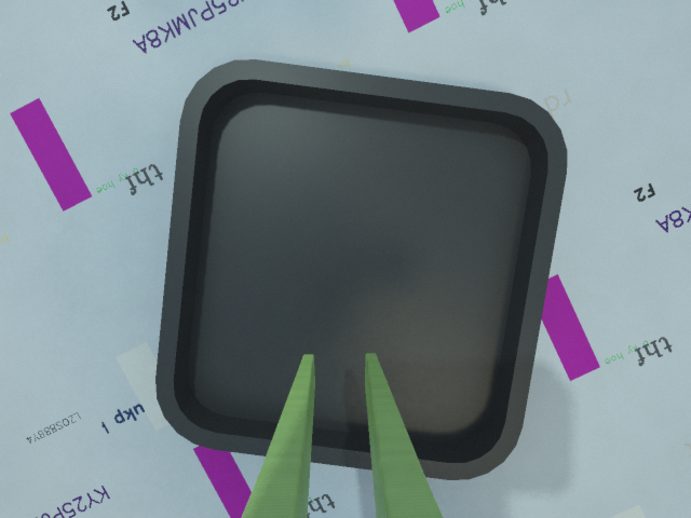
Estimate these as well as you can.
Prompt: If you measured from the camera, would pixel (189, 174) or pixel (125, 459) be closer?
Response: pixel (189, 174)

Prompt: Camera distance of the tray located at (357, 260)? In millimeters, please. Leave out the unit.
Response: 155

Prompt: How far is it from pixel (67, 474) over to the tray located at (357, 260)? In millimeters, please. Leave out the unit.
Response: 161

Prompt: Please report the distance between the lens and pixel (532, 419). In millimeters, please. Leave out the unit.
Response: 163

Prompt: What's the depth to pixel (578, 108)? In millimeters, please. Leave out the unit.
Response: 153

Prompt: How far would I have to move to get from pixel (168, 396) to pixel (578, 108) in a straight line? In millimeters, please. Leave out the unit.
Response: 201

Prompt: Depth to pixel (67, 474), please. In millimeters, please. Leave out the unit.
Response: 166

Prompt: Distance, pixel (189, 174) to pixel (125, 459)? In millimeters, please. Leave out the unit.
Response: 129

